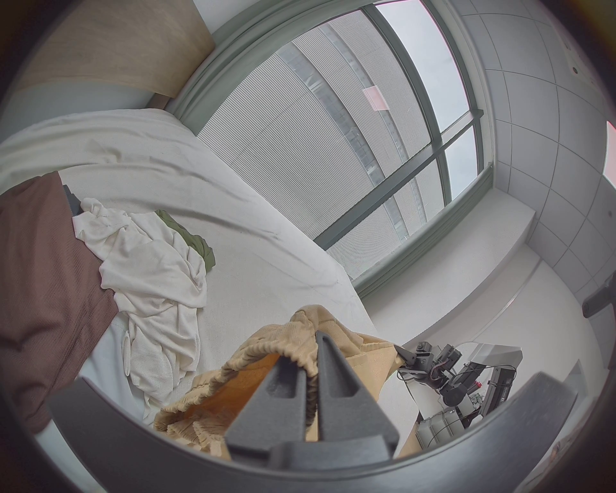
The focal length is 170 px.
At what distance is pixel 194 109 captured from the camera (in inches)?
26.04

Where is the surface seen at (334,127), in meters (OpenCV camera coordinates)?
(0.192, -0.869, 1.056)

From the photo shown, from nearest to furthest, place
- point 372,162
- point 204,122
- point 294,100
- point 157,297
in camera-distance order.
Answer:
1. point 157,297
2. point 204,122
3. point 294,100
4. point 372,162

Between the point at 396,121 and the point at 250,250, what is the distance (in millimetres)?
1545

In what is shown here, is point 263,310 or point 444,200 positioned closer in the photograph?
point 263,310

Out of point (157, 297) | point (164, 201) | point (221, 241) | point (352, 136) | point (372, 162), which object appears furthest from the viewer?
point (372, 162)

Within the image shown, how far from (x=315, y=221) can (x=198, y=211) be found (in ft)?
3.750

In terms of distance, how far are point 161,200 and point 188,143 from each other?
0.538 meters

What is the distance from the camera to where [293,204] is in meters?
1.330

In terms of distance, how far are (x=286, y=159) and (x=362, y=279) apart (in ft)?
4.834

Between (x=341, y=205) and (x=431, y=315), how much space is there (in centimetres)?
160.5

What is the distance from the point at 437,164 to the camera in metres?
1.416

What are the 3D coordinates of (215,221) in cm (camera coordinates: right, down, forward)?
(-28.4, -7.5, 46.6)

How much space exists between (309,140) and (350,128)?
34.2 cm

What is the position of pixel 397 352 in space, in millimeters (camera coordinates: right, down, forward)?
(214, 253, 326)

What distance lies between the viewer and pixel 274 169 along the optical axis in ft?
3.684

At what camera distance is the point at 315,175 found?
1240 mm

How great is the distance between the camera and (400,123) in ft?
3.694

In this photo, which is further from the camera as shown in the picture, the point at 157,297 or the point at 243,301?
the point at 243,301

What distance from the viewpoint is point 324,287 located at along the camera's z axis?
0.873m

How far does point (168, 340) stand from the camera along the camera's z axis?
156mm

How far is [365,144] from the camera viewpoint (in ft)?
3.882

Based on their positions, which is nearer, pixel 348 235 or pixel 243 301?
pixel 243 301
